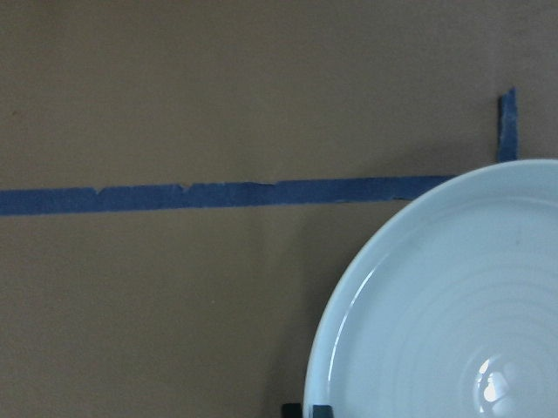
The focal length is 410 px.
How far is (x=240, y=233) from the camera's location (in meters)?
0.161

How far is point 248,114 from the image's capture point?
6.36 inches

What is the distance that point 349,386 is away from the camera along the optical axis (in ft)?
0.504

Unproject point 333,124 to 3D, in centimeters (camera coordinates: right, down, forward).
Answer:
(2.2, -3.5, 16.5)

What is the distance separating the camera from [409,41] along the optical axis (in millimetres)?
168

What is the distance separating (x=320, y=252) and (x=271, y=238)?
0.82 inches

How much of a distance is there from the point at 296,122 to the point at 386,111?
0.125 ft

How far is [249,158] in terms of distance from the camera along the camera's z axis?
161 millimetres

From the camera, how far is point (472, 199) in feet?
0.502

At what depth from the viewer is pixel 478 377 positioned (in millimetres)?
159

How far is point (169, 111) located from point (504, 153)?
5.51 inches

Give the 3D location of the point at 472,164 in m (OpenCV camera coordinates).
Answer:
(0.081, -0.020, 0.171)

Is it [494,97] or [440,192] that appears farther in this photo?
[494,97]

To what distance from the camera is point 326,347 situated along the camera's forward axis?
6.04 inches

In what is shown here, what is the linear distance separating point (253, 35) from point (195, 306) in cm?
11.0

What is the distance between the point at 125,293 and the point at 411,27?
0.516 ft

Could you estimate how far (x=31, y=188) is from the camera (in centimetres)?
15.4

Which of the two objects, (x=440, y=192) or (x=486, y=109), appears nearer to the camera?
(x=440, y=192)

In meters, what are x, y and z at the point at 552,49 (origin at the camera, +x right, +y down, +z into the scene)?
(0.118, -0.070, 0.175)

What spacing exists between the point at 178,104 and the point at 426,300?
0.123 meters
